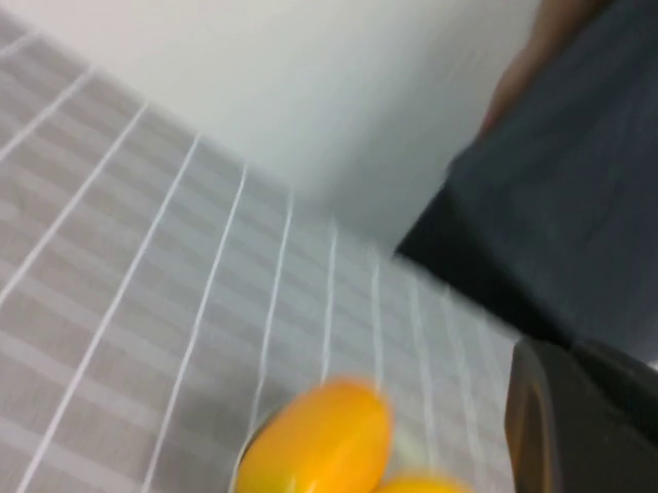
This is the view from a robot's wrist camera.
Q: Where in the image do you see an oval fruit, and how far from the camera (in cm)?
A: 320,445, 29.5 cm
